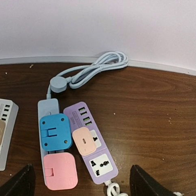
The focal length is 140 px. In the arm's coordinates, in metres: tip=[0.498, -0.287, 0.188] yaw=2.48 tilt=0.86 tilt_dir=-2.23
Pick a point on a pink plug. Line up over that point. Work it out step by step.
Pink plug: at (60, 170)
Where the gripper would land: (82, 166)
Error right in the image ~ -0.036 m
Error up in the image ~ -0.007 m
Image right, in the arm's axes = (cos(yaw), sin(yaw)) = (cos(2.48), sin(2.48)) = (-0.789, 0.614)
Image up, in the arm's axes = (-sin(yaw), cos(yaw)) = (-0.614, -0.789)
Move = error right * image right + error up * image up = -0.036 * (-0.789, 0.614) + (-0.007) * (-0.614, -0.789) = (0.033, -0.017) m
Goal = tip + move = (0.498, -0.287) + (0.033, -0.017) = (0.531, -0.304) m
Length of the move = sqrt(0.033**2 + (-0.017)**2) = 0.037 m
Lined up before moving (within 0.02 m)? 0.037 >= 0.02, so no
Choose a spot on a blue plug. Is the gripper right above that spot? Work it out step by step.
Blue plug: at (55, 132)
Where the gripper would land: (82, 166)
Error right in the image ~ -0.047 m
Error up in the image ~ 0.059 m
Image right, in the arm's axes = (cos(yaw), sin(yaw)) = (cos(2.48), sin(2.48)) = (-0.789, 0.614)
Image up, in the arm's axes = (-sin(yaw), cos(yaw)) = (-0.614, -0.789)
Move = error right * image right + error up * image up = -0.047 * (-0.789, 0.614) + 0.059 * (-0.614, -0.789) = (0.001, -0.075) m
Goal = tip + move = (0.498, -0.287) + (0.001, -0.075) = (0.499, -0.362) m
Length of the move = sqrt(0.001**2 + (-0.075)**2) = 0.075 m
Lined up (within 0.02 m)? 0.075 >= 0.02, so no
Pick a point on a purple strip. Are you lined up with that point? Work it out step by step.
Purple strip: at (97, 163)
Where the gripper would land: (82, 166)
Error right in the image ~ 0.027 m
Error up in the image ~ 0.006 m
Image right, in the arm's axes = (cos(yaw), sin(yaw)) = (cos(2.48), sin(2.48)) = (-0.789, 0.614)
Image up, in the arm's axes = (-sin(yaw), cos(yaw)) = (-0.614, -0.789)
Move = error right * image right + error up * image up = 0.027 * (-0.789, 0.614) + 0.006 * (-0.614, -0.789) = (-0.025, 0.012) m
Goal = tip + move = (0.498, -0.287) + (-0.025, 0.012) = (0.473, -0.275) m
Length of the move = sqrt((-0.025)**2 + 0.012**2) = 0.028 m
Lined up (within 0.02 m)? 0.028 >= 0.02, so no
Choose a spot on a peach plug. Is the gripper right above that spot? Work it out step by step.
Peach plug: at (85, 141)
Where the gripper would land: (82, 166)
Error right in the image ~ 0.004 m
Error up in the image ~ 0.041 m
Image right, in the arm's axes = (cos(yaw), sin(yaw)) = (cos(2.48), sin(2.48)) = (-0.789, 0.614)
Image up, in the arm's axes = (-sin(yaw), cos(yaw)) = (-0.614, -0.789)
Move = error right * image right + error up * image up = 0.004 * (-0.789, 0.614) + 0.041 * (-0.614, -0.789) = (-0.028, -0.030) m
Goal = tip + move = (0.498, -0.287) + (-0.028, -0.030) = (0.470, -0.317) m
Length of the move = sqrt((-0.028)**2 + (-0.030)**2) = 0.041 m
Lined up (within 0.02 m)? 0.041 >= 0.02, so no
